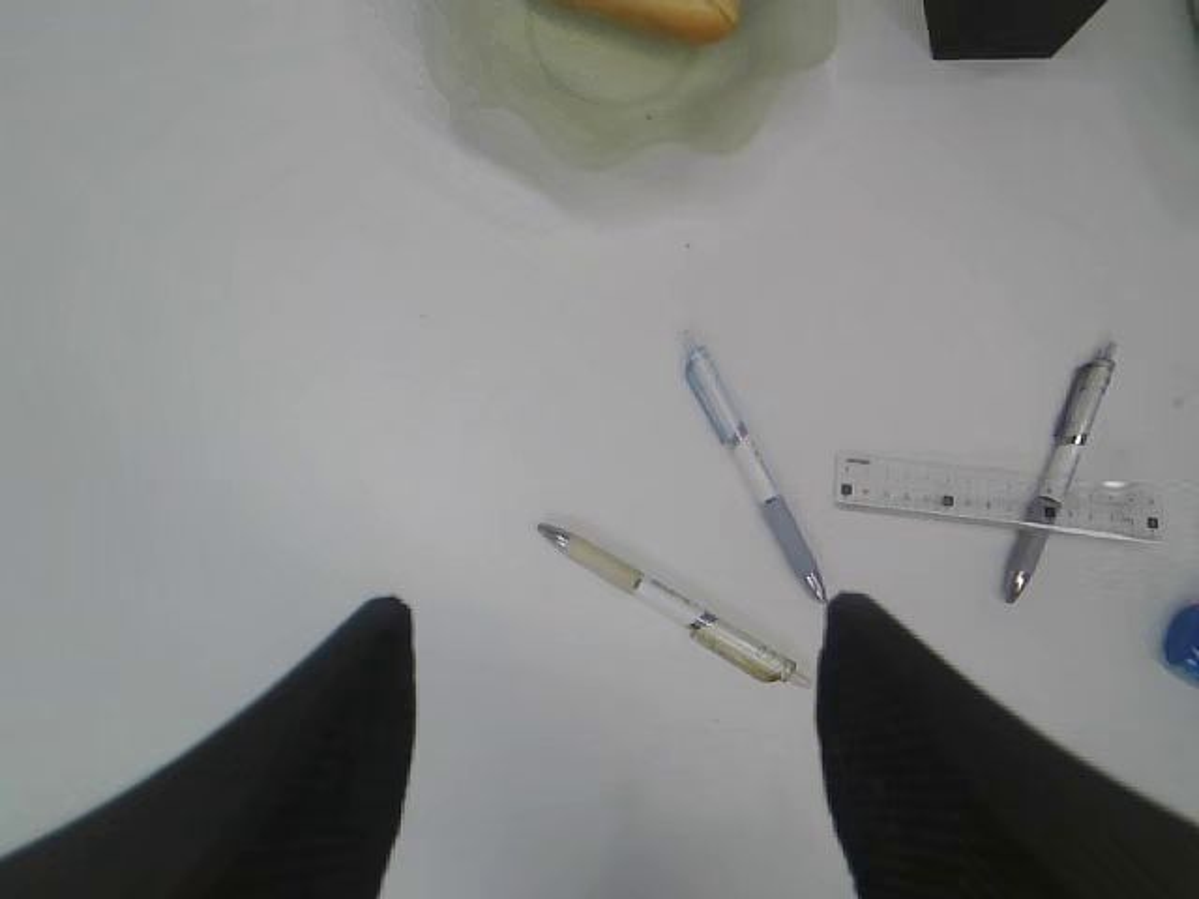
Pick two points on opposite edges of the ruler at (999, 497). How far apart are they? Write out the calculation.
Actual span ≈ 17.2 cm
Edge pixels: (836, 479), (1162, 515)
Span in pixels = √((1162 - 836)² + (515 - 479)²) = 328 px
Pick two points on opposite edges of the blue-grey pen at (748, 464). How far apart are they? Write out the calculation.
Actual span ≈ 14.8 cm
Edge pixels: (682, 337), (819, 600)
Span in pixels = √((819 - 682)² + (600 - 337)²) = 297 px
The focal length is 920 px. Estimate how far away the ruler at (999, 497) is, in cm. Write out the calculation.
Distance = focal length · actual span / span in pixels = 920 · 17.2 / 328 = 48.2 cm
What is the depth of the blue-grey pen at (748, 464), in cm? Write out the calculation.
Distance = focal length · actual span / span in pixels = 920 · 14.8 / 297 = 45.8 cm
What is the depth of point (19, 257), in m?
0.45
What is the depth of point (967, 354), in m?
0.49
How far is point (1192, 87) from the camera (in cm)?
52.1
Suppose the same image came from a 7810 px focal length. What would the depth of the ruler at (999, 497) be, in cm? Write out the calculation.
Distance = focal length · actual span / span in pixels = 7810 · 17.2 / 328 = 409.5 cm
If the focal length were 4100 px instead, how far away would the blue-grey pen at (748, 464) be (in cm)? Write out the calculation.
Distance = focal length · actual span / span in pixels = 4100 · 14.8 / 297 = 204.3 cm
